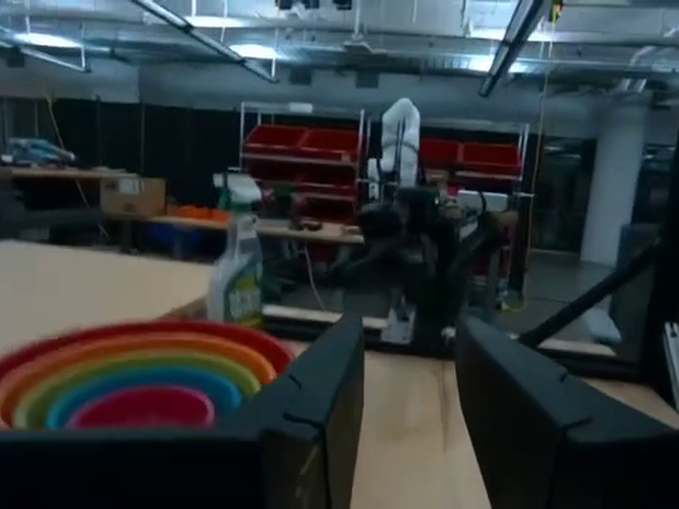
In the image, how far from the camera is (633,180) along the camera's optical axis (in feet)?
16.12

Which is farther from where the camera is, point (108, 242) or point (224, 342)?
point (108, 242)

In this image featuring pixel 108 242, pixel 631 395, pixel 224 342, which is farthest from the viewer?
pixel 108 242

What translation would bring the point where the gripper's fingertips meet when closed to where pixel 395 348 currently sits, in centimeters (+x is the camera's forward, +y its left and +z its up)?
(67.0, -7.8, -14.1)

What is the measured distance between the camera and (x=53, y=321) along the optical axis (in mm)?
697

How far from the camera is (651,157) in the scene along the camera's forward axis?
4.88 meters

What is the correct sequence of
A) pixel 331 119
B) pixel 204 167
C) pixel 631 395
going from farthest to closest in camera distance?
pixel 204 167, pixel 331 119, pixel 631 395

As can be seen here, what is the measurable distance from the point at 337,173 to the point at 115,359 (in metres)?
3.48

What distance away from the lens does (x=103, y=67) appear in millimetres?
5552

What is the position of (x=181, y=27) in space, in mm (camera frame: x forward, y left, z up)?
(5014, 1662, 2413)

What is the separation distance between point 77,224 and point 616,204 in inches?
210.18

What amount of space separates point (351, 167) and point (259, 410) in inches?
151.76

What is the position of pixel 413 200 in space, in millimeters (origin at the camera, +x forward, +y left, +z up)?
(673, -111, 80)

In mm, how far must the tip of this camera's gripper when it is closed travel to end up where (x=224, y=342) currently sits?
463

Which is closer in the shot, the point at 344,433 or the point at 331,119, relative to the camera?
the point at 344,433

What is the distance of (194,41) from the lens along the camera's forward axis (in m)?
5.33

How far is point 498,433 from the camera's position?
0.256ft

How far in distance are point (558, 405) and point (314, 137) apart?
157.07 inches

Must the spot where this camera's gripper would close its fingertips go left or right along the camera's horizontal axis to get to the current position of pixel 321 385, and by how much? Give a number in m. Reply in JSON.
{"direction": "left", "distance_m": 0.022}

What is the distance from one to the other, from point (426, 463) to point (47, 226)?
388.0 cm

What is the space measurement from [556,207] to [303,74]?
11.078 feet

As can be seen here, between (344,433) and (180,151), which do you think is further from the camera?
(180,151)

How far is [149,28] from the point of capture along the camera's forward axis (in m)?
5.25

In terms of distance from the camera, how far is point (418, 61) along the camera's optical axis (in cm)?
521.7

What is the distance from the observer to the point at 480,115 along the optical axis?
5.24 meters

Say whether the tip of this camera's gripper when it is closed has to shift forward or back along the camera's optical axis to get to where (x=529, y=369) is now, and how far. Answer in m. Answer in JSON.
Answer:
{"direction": "back", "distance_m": 0.034}

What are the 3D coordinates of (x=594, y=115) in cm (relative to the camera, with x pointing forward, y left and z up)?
(498.8, -291.9, 159.4)
